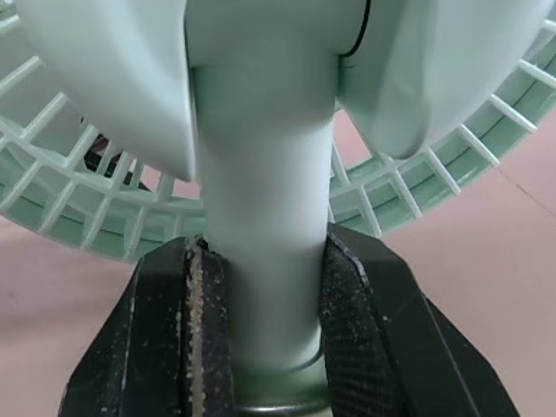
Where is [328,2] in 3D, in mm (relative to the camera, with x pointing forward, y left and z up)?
(63, -5, 23)

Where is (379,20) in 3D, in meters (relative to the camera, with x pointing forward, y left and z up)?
(0.063, -0.011, 0.020)

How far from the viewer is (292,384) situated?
0.094 metres

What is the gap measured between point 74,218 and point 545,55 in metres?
0.091

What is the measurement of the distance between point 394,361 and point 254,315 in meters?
0.029

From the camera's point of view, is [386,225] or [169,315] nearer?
[169,315]

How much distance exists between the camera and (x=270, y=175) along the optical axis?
0.074 meters

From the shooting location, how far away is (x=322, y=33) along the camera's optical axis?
6.5 centimetres

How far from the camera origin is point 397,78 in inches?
2.48

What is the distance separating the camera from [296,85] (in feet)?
0.221

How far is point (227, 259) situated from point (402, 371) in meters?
0.030

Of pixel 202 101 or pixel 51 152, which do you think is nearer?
pixel 202 101

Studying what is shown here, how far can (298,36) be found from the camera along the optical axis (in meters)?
0.064

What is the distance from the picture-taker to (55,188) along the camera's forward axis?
9.8cm

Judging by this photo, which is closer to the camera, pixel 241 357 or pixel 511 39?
pixel 511 39

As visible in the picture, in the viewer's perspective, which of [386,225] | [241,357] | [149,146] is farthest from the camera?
[386,225]

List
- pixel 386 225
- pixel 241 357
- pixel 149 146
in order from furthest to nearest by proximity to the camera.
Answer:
pixel 386 225, pixel 241 357, pixel 149 146

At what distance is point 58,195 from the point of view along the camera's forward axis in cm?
9.8

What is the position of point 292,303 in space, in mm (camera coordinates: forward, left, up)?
(88, -2, -14)

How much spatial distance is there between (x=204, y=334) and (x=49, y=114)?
53mm

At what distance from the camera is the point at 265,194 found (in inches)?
2.98

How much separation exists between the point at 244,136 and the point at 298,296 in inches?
1.15
